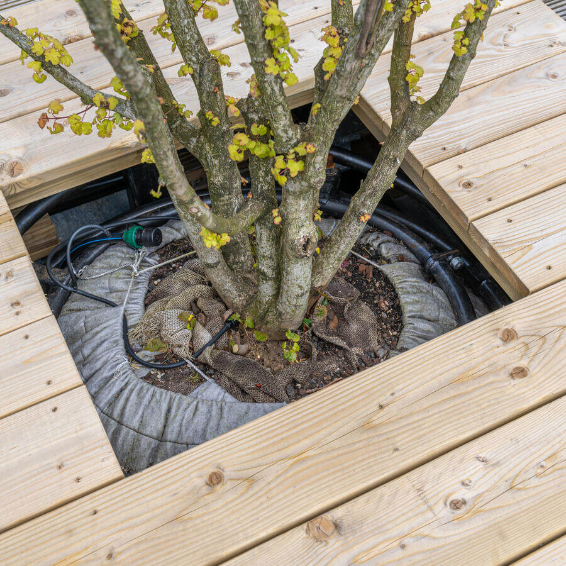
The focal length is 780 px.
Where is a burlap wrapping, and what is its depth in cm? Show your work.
Location: (238, 366)
Edge pixels: (141, 321), (373, 347)
Span in pixels = sqrt((373 - 141)**2 + (347 - 321)**2) = 233 px
Physical span ~ 46.5 cm
Depth = focal length * physical span / span in pixels = 780 * 46.5 / 233 = 155.7 cm
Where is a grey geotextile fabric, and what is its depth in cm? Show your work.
Location: (209, 405)
Edge pixels: (83, 380), (442, 295)
Span in pixels = sqrt((442 - 83)**2 + (380 - 295)**2) = 369 px
Physical span ~ 71.3 cm
Depth = focal length * physical span / span in pixels = 780 * 71.3 / 369 = 150.7 cm
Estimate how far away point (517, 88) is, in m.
1.62
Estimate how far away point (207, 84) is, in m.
1.23
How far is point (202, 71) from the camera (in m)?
1.22
